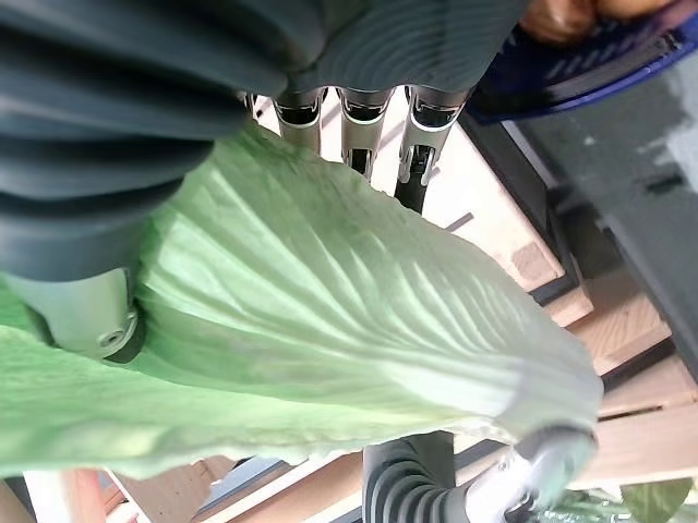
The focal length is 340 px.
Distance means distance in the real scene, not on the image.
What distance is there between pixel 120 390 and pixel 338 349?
0.052 meters

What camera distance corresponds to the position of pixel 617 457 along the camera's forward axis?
308 millimetres

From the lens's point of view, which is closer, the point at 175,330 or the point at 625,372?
the point at 175,330

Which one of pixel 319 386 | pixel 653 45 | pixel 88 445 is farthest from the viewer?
pixel 653 45

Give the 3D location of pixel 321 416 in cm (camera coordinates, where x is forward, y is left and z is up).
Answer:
(9.7, 0.3, -3.9)

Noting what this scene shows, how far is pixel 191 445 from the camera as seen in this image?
0.084 m

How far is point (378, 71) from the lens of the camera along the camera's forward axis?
0.080 metres

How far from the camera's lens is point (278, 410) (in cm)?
9.3

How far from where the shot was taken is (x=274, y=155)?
0.088 metres

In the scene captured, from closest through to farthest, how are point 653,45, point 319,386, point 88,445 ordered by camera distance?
point 88,445 < point 319,386 < point 653,45

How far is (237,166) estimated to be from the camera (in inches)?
3.13

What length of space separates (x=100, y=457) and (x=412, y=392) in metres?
0.076

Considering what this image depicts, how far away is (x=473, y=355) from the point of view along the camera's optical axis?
4.11 inches

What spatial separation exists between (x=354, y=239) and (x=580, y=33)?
468 millimetres

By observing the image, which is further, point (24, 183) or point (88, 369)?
point (88, 369)

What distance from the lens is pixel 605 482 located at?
0.298 m

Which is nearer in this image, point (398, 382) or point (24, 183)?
point (24, 183)

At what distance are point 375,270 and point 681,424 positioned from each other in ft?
1.232

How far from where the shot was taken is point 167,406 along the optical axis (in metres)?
0.083

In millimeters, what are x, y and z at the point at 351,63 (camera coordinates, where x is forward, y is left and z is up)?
(76, -5, 46)

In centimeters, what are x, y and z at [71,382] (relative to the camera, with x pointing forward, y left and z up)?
(7.4, 5.5, -2.2)

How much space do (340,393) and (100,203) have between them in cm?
7.2

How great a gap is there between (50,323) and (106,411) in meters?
0.025
